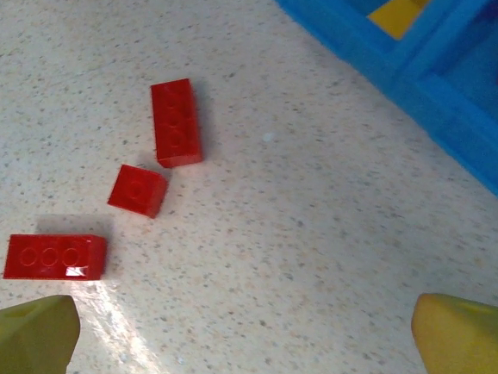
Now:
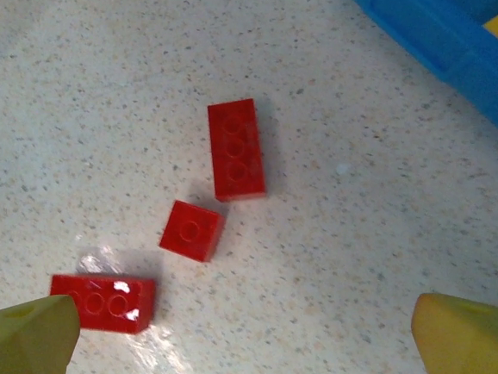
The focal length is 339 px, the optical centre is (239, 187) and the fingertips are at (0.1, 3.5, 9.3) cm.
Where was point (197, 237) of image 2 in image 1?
[142, 194]
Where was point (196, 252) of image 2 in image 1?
[141, 207]
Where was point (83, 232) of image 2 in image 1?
[41, 201]
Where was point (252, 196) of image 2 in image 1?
[190, 160]
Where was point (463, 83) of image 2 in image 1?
[355, 60]
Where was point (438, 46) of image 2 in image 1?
[333, 31]
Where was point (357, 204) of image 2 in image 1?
[280, 165]
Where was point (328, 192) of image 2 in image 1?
[256, 156]
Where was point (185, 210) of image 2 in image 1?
[131, 172]
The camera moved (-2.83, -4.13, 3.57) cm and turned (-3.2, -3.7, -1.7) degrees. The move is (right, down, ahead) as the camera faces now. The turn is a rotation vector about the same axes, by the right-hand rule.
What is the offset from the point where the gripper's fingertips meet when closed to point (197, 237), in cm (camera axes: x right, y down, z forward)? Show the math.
In image 1: (142, 194)
Lens distortion: small
Corrected for the turn = (142, 194) rotated by (3.2, 3.7, 1.7) degrees = (165, 173)
Disparity in y = 173 - 237 = -64 px
Pixels from centre = 173 - 187 = -14 px
Depth = (focal length × move down - pixels from centre × move ahead) / disparity = (339 × (-4.13) - (-14) × 3.57) / (-64) = (-1400.07 - (-49.98)) / (-64) = -1350.09 / (-64) = 21.1 cm
Right of the camera = (x - centre x) × depth / focal length = (197 - 239) × 21.1 / 339 = -2.6 cm
Down from the camera = (y - centre y) × depth / focal length = (237 - 187) × 21.1 / 339 = 3.1 cm
Offset = (right, down, depth) - fingertips = (-2.6, 3.1, 21.1) - (0.1, 3.5, 9.3) = (-2.7, -0.4, 11.8) cm
Would the fingertips close on that exact spot? no
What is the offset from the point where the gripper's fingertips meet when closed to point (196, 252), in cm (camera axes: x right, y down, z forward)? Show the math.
In image 1: (141, 207)
Lens distortion: small
Corrected for the turn = (141, 207) rotated by (3.2, 3.7, 1.7) degrees = (164, 185)
Disparity in y = 185 - 252 = -67 px
Pixels from centre = 185 - 187 = -2 px
Depth = (focal length × move down - pixels from centre × move ahead) / disparity = (339 × (-4.13) - (-2) × 3.57) / (-67) = (-1400.07 - (-7.14)) / (-67) = -1392.93 / (-67) = 20.8 cm
Right of the camera = (x - centre x) × depth / focal length = (196 - 239) × 20.8 / 339 = -2.6 cm
Down from the camera = (y - centre y) × depth / focal length = (252 - 187) × 20.8 / 339 = 4.0 cm
Offset = (right, down, depth) - fingertips = (-2.6, 4.0, 20.8) - (0.1, 3.5, 9.3) = (-2.7, 0.5, 11.5) cm
Would the fingertips close on that exact spot? no
